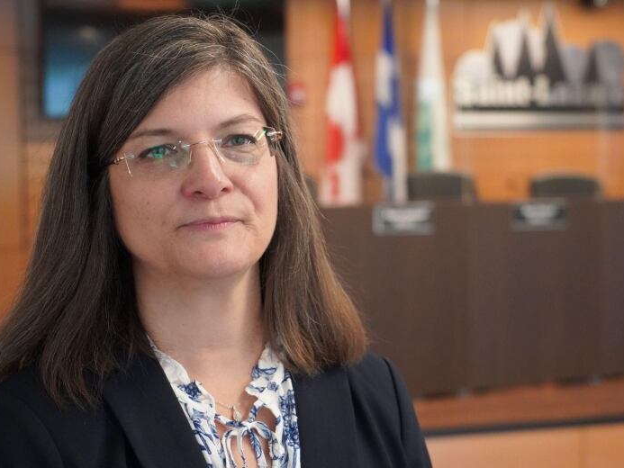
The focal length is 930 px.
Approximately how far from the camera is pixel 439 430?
4.02 meters

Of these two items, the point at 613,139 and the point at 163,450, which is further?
the point at 613,139

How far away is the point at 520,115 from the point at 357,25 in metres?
1.57

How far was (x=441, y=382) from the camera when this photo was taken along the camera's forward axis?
4.64 meters

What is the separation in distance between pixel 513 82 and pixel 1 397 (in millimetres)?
6745

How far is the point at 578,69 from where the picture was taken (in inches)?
295

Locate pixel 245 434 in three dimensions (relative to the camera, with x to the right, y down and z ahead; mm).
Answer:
(-90, 271, 1262)

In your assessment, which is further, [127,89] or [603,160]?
[603,160]

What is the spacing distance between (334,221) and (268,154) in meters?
3.16

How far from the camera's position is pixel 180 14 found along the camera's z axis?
1409 mm

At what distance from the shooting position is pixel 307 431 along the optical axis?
1283 mm

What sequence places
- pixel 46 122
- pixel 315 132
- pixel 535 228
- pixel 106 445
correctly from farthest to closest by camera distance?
pixel 315 132
pixel 46 122
pixel 535 228
pixel 106 445

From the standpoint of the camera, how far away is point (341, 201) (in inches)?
257

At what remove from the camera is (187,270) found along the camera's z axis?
1.24 meters

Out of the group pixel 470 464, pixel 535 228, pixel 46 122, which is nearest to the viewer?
pixel 470 464

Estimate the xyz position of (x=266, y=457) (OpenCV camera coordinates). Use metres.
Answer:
(-0.06, 0.30, 1.27)

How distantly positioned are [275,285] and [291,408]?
192 mm

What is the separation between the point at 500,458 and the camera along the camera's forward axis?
12.8 ft

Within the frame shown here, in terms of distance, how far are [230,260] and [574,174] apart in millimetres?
5728

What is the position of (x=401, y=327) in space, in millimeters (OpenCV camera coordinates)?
(439, 459, 4576)

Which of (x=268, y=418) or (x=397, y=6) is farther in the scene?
(x=397, y=6)

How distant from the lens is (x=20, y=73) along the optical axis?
619cm

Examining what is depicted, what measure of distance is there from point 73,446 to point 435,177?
15.6ft
